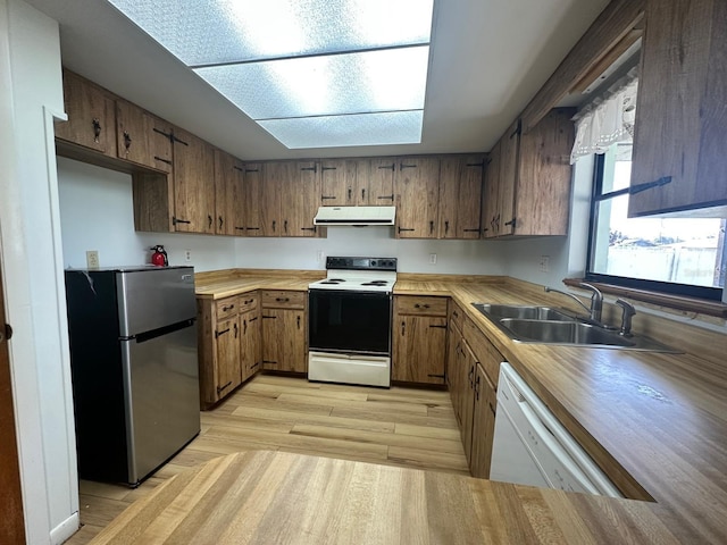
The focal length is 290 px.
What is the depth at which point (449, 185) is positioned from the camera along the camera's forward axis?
9.36 feet

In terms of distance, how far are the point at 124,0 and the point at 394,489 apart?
1.70 m

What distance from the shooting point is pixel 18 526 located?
1128 mm

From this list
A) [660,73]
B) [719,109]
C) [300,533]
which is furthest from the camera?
[660,73]

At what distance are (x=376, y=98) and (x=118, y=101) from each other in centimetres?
155

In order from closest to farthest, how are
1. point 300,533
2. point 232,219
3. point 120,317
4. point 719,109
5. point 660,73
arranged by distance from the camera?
point 300,533
point 719,109
point 660,73
point 120,317
point 232,219

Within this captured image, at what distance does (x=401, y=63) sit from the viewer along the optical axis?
1358 millimetres

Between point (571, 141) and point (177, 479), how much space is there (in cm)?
240

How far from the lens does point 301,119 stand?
2018 millimetres

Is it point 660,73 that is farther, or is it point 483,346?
point 483,346

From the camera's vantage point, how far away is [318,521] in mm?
402

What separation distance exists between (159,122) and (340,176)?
4.97ft

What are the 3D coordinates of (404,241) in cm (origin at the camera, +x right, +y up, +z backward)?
(45, 34, -320)

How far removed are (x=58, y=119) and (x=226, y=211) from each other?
5.28 feet

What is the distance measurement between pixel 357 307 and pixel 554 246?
159 cm

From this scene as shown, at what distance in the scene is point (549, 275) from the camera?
2123 millimetres

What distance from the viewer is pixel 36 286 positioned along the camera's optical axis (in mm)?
1177

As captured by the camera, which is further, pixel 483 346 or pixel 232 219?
pixel 232 219

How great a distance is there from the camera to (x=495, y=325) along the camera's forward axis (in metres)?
1.41

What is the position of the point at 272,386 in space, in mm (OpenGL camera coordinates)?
(-836, -1043, -2682)

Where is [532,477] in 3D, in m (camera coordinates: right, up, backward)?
(0.49, -0.60, -0.85)

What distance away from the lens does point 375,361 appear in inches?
105
